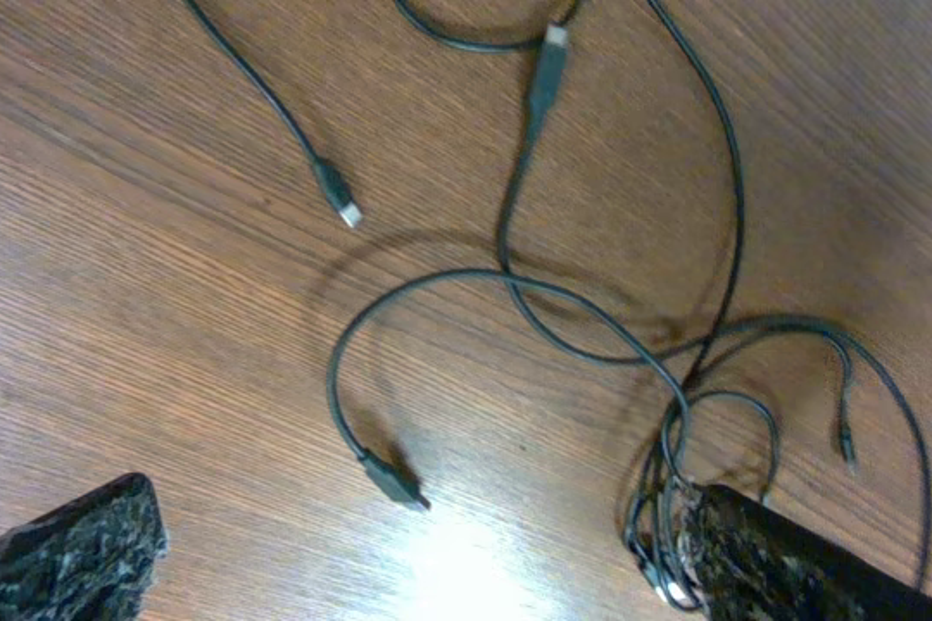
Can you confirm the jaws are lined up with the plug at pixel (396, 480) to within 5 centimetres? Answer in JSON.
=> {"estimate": false}
